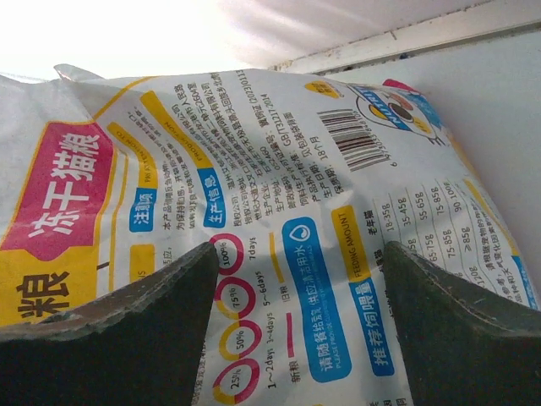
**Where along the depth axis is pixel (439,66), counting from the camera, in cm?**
It's roughly 23.2 cm from the lens.

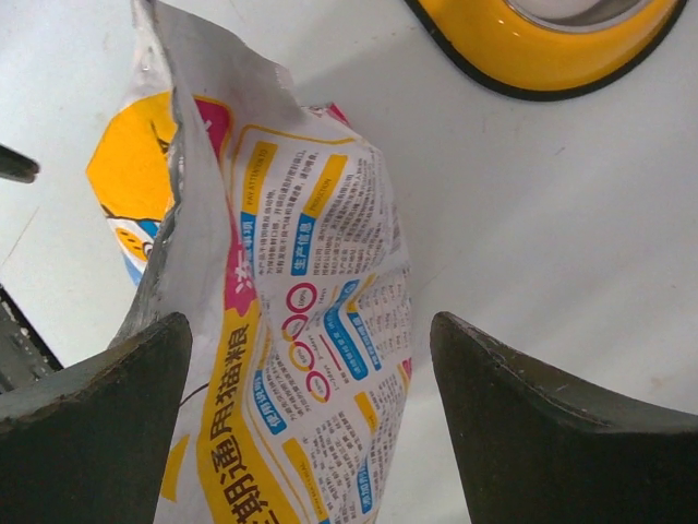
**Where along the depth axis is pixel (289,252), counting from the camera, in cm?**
It's roughly 23.7 cm from the lens.

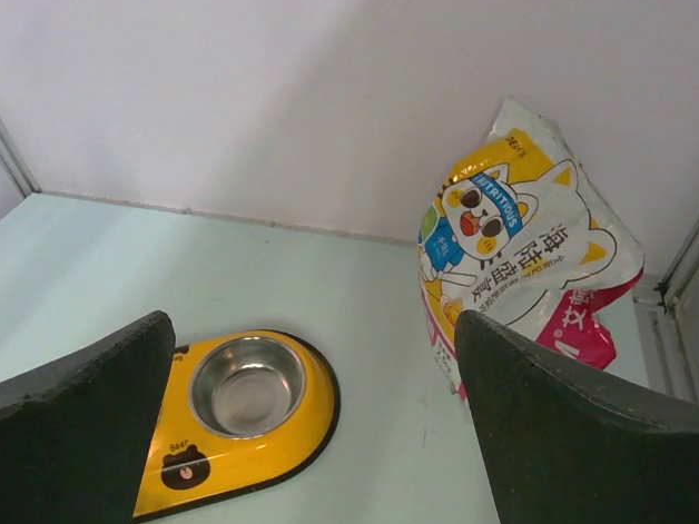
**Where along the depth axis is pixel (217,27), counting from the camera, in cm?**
It's roughly 64.2 cm from the lens.

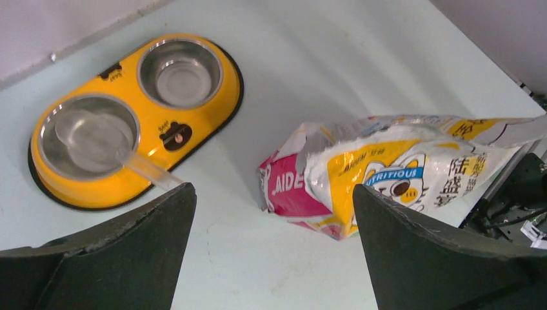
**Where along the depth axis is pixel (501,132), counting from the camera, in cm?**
It's roughly 28.0 cm from the lens.

